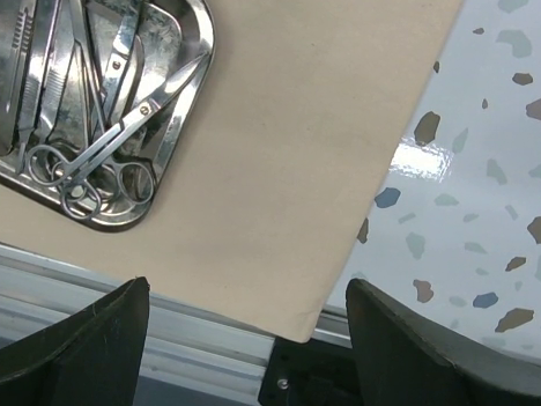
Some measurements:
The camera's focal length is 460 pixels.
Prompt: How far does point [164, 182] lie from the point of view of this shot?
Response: It's 29.0 cm away.

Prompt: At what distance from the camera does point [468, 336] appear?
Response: It's roughly 31.5 cm from the lens.

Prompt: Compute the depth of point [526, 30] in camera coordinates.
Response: 24.1 cm, roughly.

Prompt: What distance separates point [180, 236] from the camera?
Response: 30.4 cm from the camera.

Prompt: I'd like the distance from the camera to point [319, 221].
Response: Approximately 29.1 cm.

